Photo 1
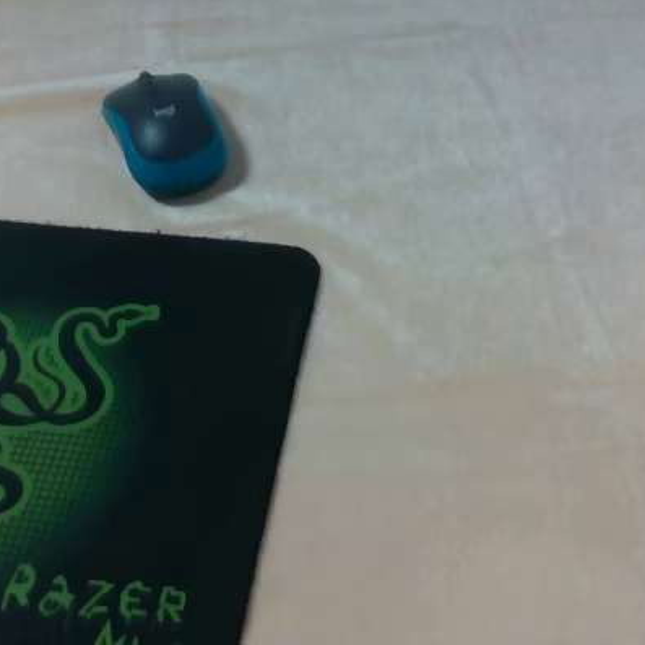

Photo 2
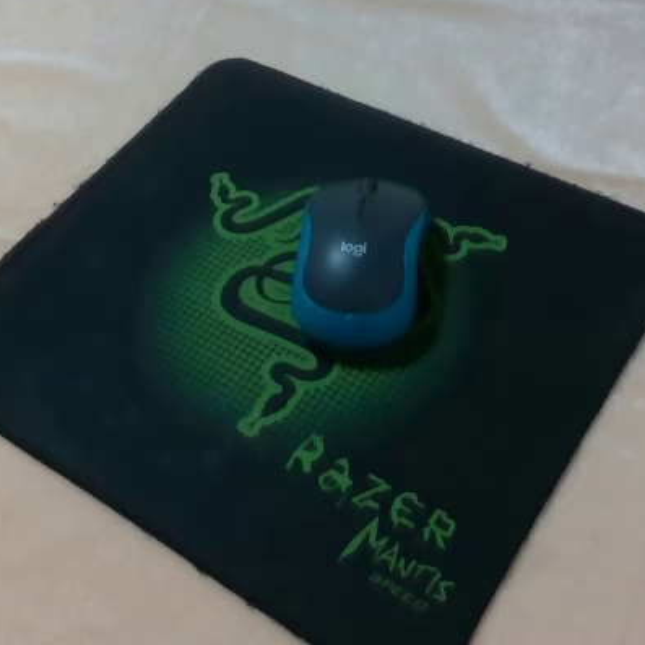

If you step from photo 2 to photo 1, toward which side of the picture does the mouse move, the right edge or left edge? left edge
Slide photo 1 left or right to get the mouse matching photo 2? right
